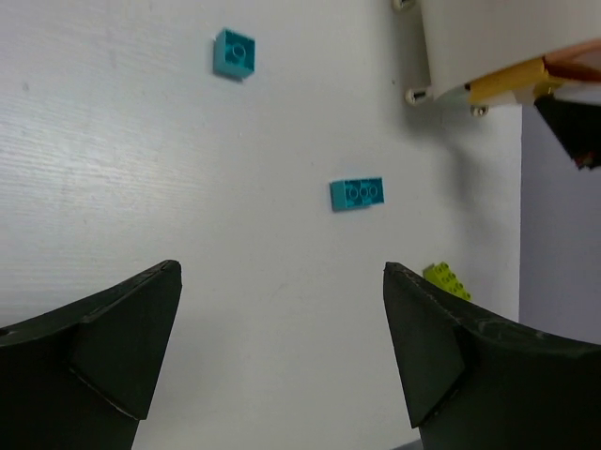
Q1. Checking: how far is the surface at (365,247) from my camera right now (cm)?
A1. 45 cm

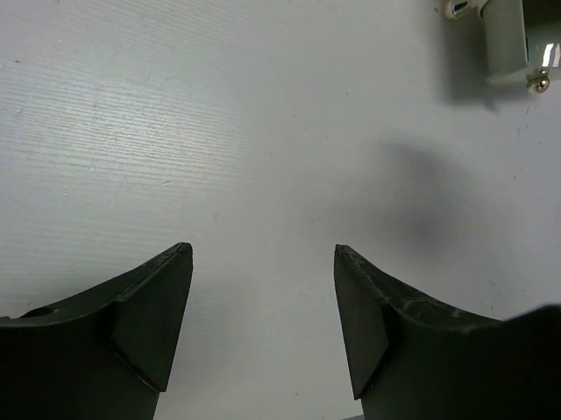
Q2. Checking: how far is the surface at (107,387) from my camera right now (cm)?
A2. 8 cm

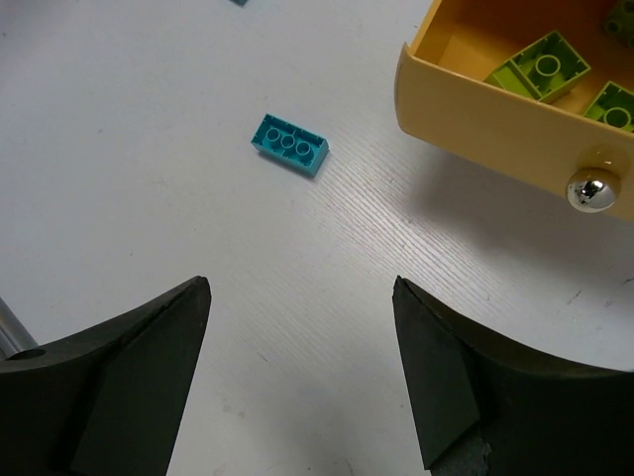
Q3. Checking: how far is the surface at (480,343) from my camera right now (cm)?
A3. 9 cm

